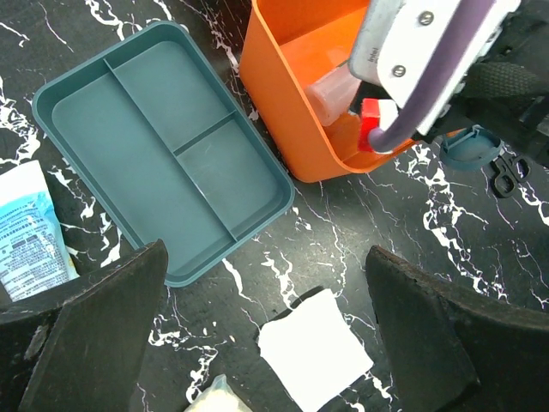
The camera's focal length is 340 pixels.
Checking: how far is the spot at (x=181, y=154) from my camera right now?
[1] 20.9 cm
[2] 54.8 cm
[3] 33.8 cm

[3]

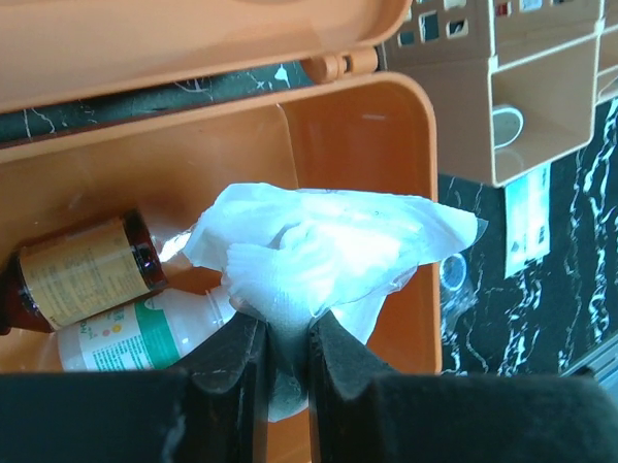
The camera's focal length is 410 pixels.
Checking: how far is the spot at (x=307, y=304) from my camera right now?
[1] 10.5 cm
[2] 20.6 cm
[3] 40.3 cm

[1]

